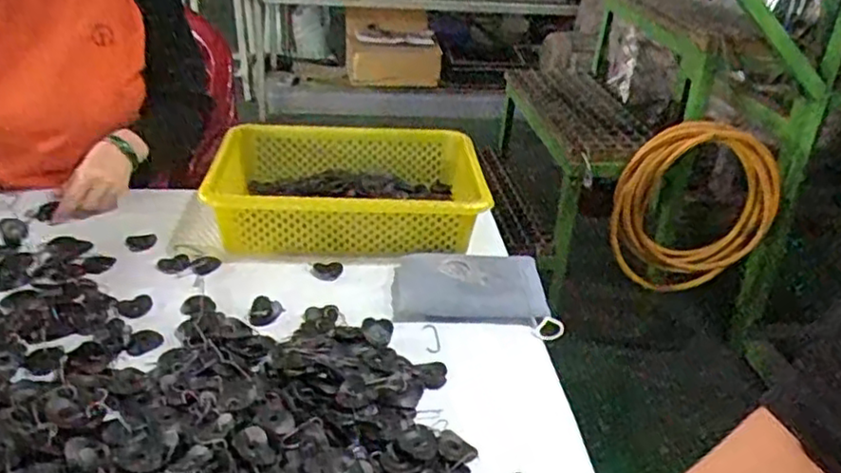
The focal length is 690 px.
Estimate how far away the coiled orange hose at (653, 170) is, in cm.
158.6
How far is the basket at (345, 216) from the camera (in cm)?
94.5
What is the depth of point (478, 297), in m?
0.783
